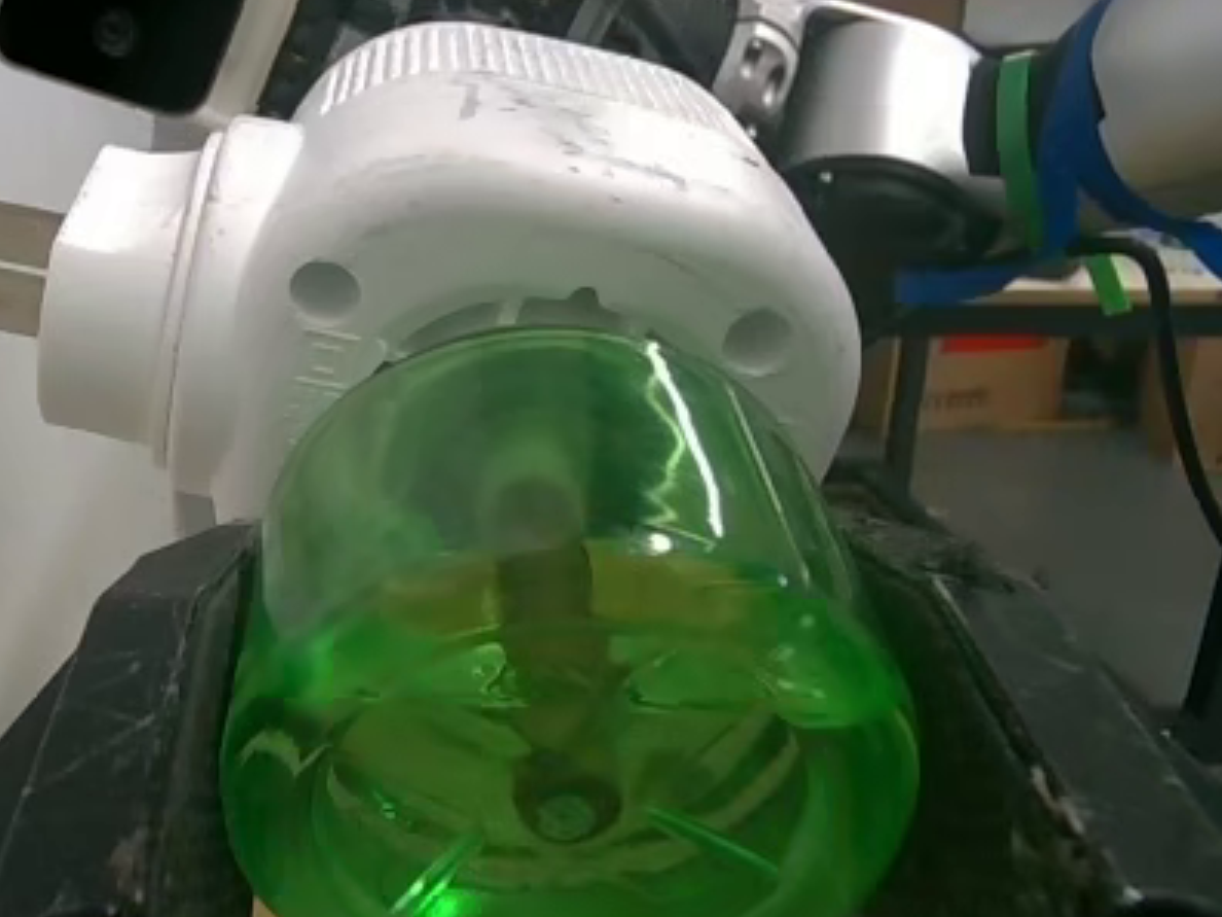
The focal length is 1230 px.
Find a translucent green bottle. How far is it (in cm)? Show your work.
Position in the image: (572, 751)
Edge pixels: (239, 669), (893, 669)
Apparent size = 893 - 239 = 654 px
Physical size ≈ 3.8 cm
Depth = focal length · physical size / apparent size = 1230 · 3.8 / 654 = 7.1 cm
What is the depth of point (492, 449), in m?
0.08
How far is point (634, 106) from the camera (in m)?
0.10
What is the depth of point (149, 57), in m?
0.20
